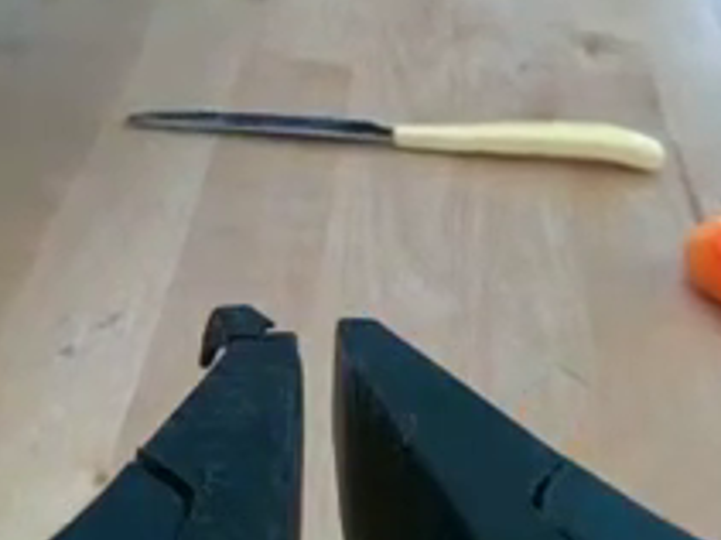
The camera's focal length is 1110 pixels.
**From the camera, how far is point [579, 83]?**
around 20.7 inches

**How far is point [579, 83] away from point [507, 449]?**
around 18.4 inches

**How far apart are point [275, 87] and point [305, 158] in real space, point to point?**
around 2.2 inches

